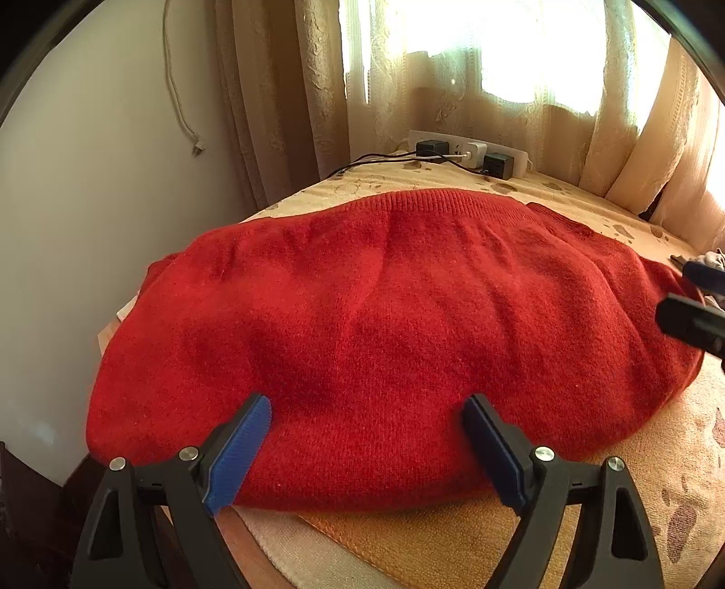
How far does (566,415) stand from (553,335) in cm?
4.5

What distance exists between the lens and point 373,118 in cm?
49.2

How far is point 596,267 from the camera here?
148 mm

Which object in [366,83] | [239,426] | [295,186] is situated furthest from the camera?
[295,186]

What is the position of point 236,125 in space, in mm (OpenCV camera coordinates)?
(-411, -613, 660)

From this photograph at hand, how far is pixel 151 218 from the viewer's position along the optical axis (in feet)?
2.08

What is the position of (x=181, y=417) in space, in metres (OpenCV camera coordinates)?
(-0.088, 0.048, 0.106)

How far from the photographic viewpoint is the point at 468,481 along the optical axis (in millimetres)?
85

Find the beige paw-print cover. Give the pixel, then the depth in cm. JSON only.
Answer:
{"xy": [453, 535], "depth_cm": 8.6}

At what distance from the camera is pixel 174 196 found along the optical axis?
670 millimetres

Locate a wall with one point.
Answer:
[91,181]

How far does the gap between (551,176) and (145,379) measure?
670 millimetres

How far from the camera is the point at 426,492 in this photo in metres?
0.09

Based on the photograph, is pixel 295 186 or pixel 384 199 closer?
pixel 384 199

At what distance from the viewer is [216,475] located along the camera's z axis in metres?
0.06

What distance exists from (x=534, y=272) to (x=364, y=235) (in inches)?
4.82

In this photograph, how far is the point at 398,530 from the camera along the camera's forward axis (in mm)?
91

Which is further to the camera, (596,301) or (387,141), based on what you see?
(387,141)

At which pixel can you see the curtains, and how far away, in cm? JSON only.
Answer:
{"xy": [290, 91], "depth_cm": 55.8}

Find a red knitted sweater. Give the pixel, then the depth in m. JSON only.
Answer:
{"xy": [385, 326], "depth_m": 0.131}

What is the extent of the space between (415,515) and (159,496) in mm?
98
